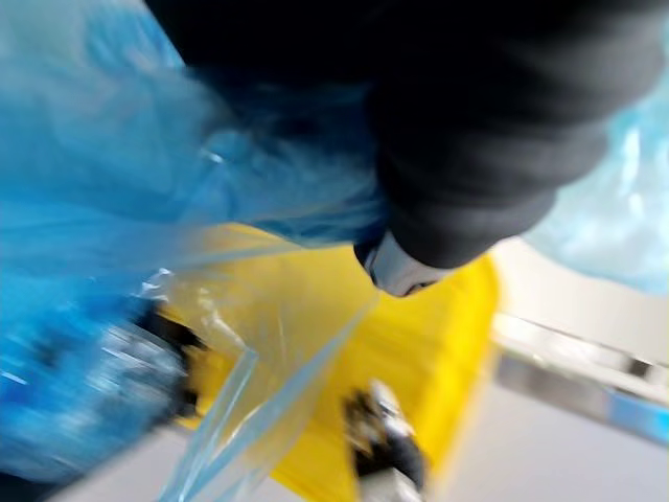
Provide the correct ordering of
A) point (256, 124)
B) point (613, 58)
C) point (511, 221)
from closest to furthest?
1. point (613, 58)
2. point (511, 221)
3. point (256, 124)

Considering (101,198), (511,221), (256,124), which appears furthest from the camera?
(101,198)

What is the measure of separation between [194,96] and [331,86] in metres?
0.05

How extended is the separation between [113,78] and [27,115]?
0.105 feet

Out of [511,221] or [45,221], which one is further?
[45,221]

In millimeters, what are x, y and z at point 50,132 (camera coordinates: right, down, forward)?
(-106, -46, 113)

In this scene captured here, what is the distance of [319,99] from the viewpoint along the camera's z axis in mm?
83

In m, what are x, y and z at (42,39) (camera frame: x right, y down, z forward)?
(-0.138, -0.101, 0.141)

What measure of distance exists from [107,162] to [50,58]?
7.8cm

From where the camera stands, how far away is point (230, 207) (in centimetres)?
11.0

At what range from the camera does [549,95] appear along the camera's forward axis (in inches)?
1.63

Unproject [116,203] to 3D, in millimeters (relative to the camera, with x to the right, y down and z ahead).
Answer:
(-93, -23, 130)

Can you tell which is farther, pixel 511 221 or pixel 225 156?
pixel 225 156

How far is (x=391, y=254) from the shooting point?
0.278ft

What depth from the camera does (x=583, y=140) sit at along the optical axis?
0.164 ft

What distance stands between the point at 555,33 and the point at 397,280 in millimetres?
65

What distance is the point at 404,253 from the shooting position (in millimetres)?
80

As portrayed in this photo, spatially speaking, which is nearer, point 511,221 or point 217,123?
point 511,221

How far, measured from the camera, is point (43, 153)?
0.381 ft

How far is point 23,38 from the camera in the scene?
0.452 ft

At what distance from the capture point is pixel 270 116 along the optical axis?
0.289 ft

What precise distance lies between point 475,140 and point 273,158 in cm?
6.3

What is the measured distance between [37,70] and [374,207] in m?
0.15
